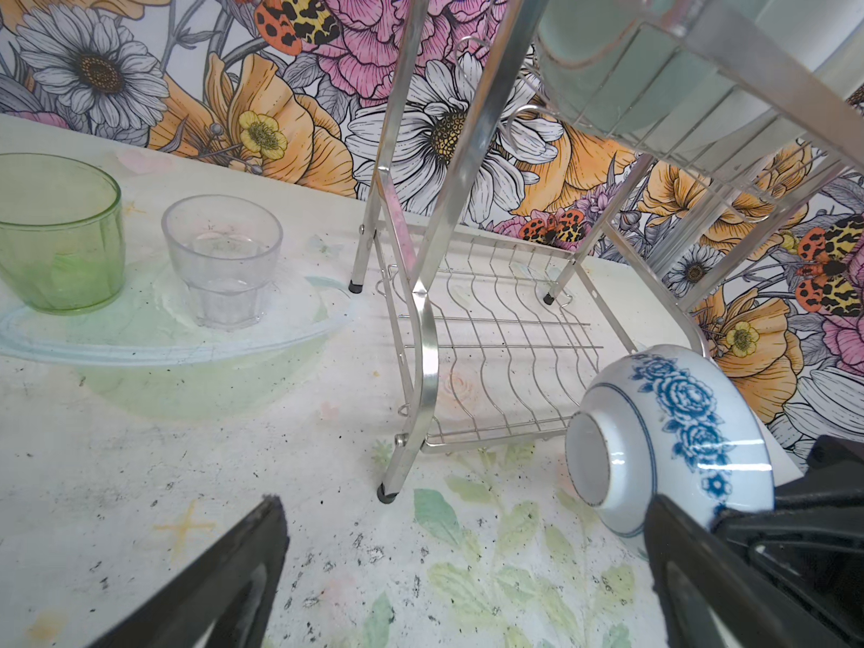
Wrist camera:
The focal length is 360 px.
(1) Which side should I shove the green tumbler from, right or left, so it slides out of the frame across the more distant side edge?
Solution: Left
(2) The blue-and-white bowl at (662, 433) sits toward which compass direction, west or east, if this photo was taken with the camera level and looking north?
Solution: East
